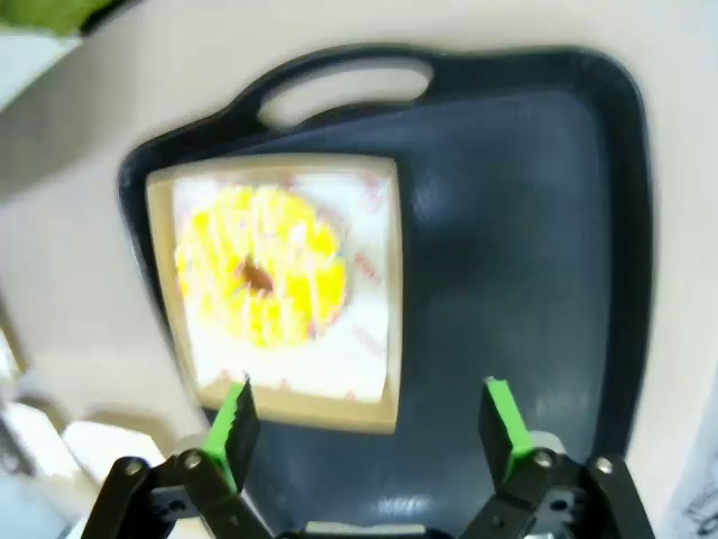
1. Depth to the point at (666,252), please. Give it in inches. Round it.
7 inches
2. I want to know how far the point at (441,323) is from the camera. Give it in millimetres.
229 millimetres
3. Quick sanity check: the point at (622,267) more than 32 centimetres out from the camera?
no
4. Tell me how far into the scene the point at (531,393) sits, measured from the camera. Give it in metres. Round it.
0.24 metres
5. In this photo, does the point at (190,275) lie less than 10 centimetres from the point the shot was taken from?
no
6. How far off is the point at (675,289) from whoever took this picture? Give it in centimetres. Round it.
20 centimetres
